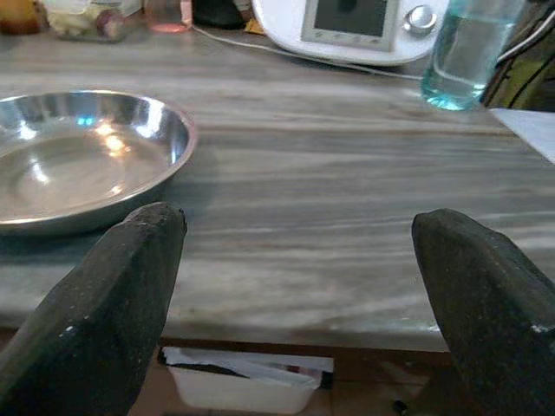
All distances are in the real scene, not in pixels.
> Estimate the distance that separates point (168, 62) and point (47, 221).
Around 34 centimetres
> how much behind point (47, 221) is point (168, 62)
Around 29 centimetres
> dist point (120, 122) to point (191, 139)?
Around 8 centimetres
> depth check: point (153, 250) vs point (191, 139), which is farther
Point (191, 139)
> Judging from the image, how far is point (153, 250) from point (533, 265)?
Around 8 centimetres
